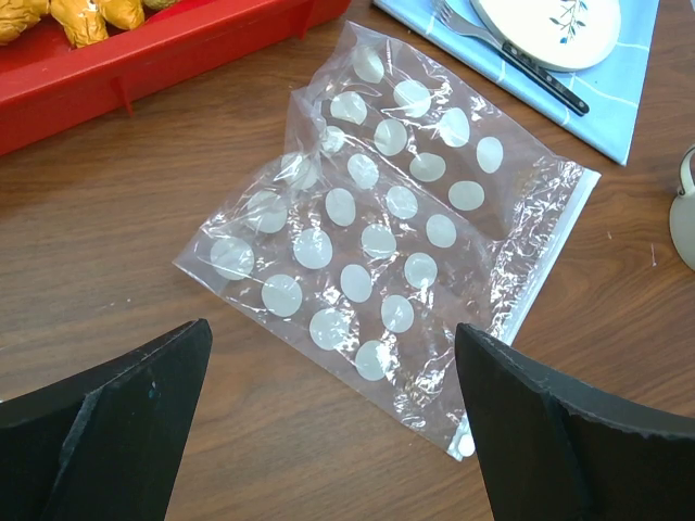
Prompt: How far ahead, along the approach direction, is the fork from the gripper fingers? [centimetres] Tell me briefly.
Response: About 35.9 cm along the axis.

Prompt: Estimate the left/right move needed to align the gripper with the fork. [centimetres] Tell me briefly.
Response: 11.0 cm to the right.

